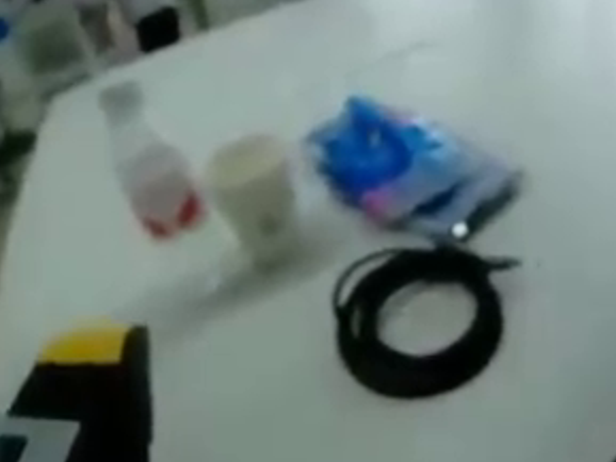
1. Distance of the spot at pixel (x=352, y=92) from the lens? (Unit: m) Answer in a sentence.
Along the camera's viewing axis, the spot at pixel (x=352, y=92) is 0.576 m out.
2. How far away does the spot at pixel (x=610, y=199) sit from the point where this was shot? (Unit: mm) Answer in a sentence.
The spot at pixel (x=610, y=199) has a depth from the camera of 307 mm.
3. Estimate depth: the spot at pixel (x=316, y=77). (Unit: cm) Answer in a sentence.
The spot at pixel (x=316, y=77) appears at a camera distance of 64.5 cm.
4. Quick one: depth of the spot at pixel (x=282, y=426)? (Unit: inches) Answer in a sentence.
The spot at pixel (x=282, y=426) has a depth from the camera of 10.0 in.
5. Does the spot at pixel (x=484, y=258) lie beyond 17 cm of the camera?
yes
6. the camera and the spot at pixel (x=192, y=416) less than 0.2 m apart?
no
